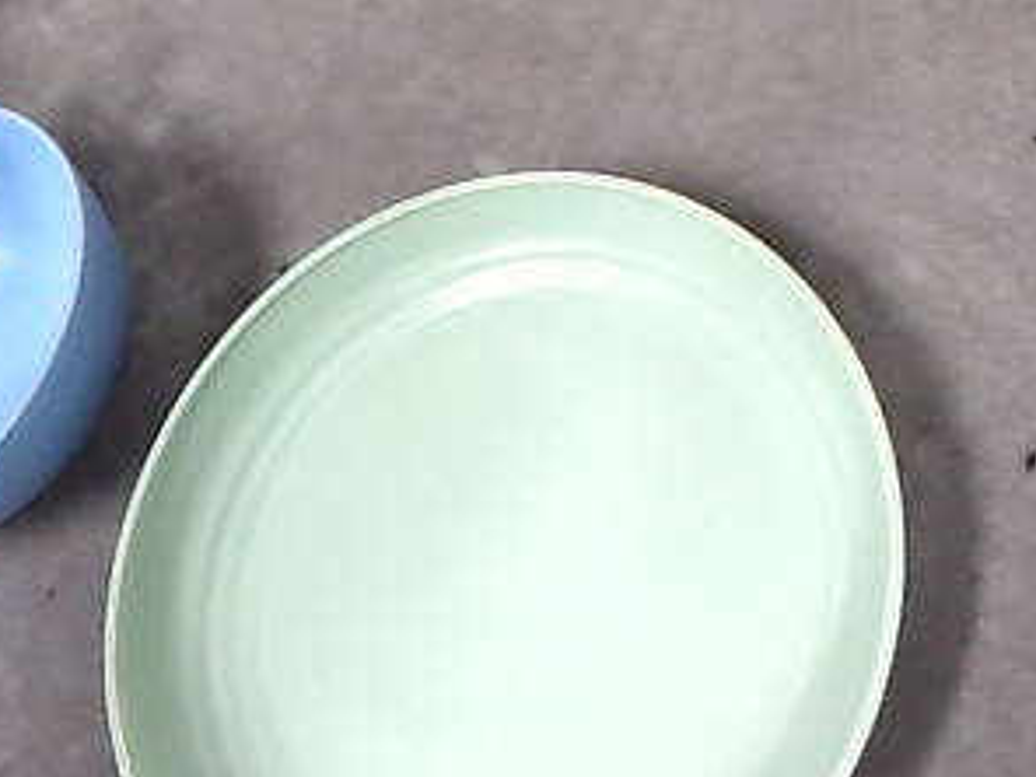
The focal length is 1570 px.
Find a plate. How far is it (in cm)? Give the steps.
Pixel: (505, 586)
Edges: (110, 605), (897, 605)
Apparent size = 897 − 110 = 787 px
Actual size ≈ 19.0 cm
Depth = focal length × actual size ÷ apparent size = 1570 × 19.0 ÷ 787 = 37.9 cm
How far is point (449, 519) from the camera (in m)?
0.40
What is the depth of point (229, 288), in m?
0.47
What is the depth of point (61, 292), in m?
0.47
